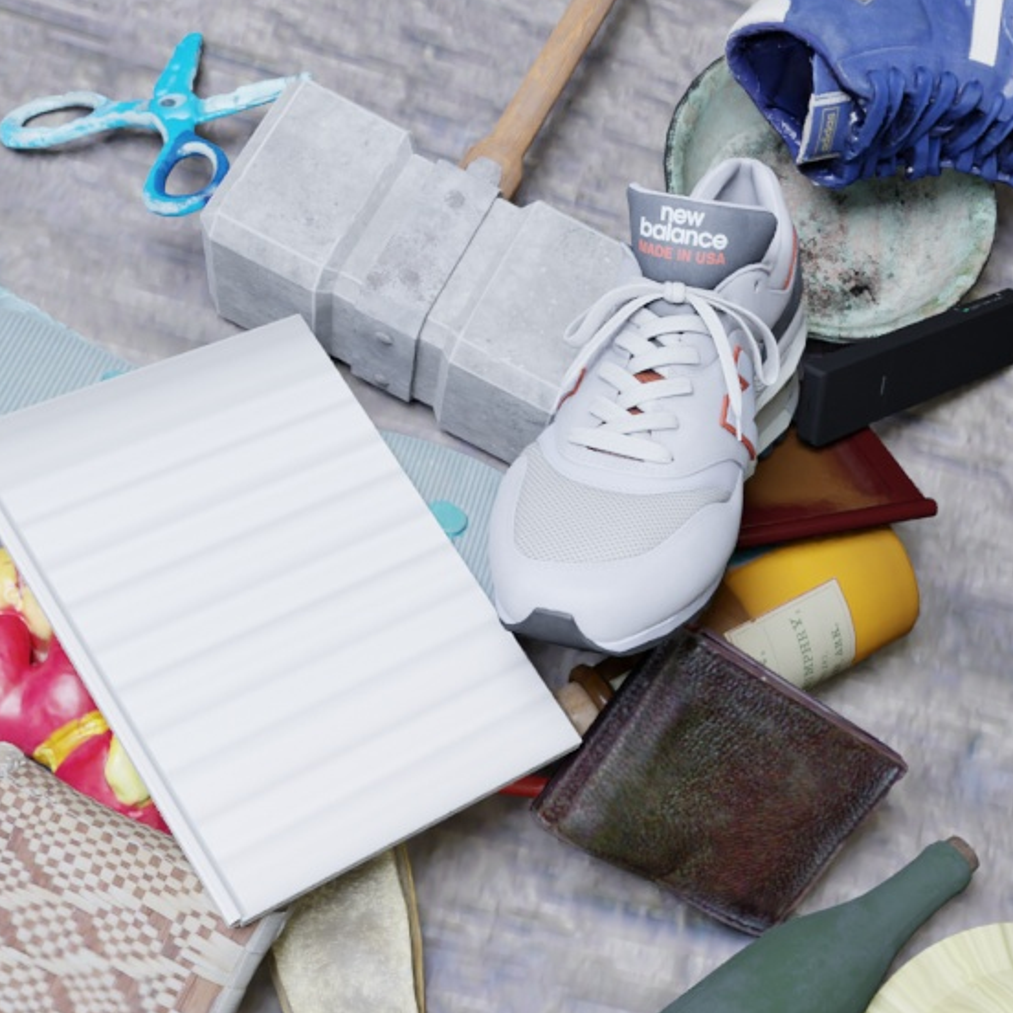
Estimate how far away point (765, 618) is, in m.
0.661
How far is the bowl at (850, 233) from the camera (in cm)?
78.1
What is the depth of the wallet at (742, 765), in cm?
66.1
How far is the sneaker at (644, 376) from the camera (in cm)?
62.7
